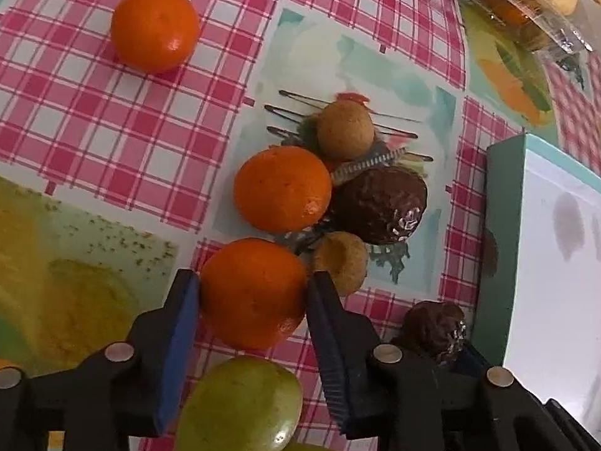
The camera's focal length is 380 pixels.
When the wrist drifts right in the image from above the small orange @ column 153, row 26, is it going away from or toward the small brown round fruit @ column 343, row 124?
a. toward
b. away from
a.
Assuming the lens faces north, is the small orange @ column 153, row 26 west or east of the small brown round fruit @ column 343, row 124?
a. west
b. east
a.
